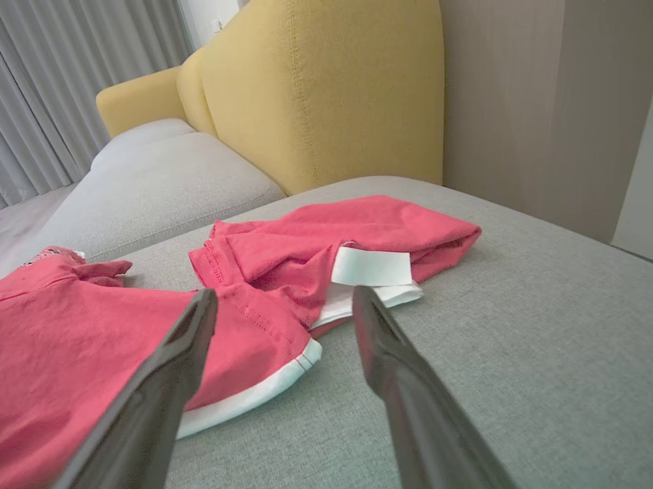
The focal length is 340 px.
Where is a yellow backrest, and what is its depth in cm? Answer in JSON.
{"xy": [320, 68], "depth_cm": 52.3}
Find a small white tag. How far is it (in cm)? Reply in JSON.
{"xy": [375, 269], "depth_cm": 23.5}
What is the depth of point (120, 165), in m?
1.080
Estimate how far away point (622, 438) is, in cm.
14.7
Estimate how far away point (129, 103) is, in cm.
241.1
